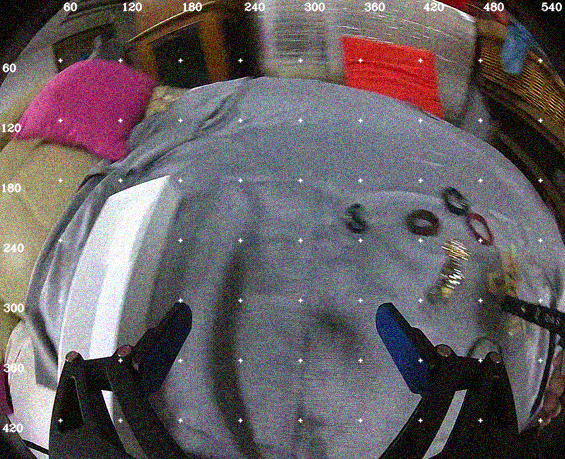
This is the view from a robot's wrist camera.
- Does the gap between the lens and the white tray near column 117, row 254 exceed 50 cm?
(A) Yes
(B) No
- B
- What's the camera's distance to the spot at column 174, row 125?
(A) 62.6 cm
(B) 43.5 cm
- B
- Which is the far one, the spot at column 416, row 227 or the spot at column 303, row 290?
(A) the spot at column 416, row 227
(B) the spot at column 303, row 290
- A
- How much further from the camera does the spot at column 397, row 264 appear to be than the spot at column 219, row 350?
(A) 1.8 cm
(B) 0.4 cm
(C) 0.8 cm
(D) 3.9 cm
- D
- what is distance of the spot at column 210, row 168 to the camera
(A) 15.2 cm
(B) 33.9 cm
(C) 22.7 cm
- B
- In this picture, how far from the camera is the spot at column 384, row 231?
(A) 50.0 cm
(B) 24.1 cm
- B
